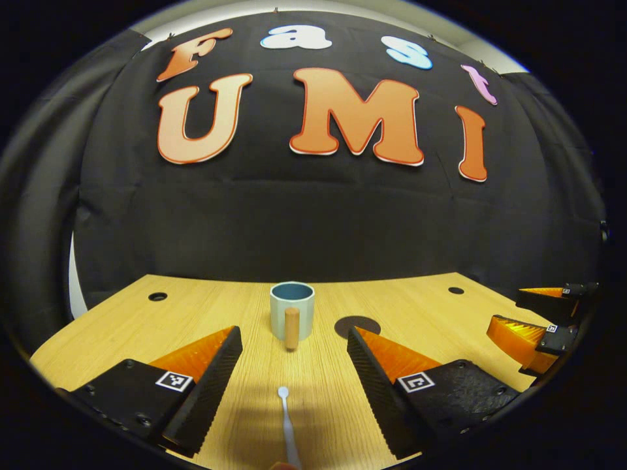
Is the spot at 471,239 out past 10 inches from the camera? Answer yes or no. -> yes
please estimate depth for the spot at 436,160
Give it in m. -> 0.513 metres
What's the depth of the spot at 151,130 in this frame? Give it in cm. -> 41.4 centimetres
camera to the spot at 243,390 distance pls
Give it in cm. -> 20.4 centimetres
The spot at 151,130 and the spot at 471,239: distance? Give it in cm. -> 116.4 centimetres
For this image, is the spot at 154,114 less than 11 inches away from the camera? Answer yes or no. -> no
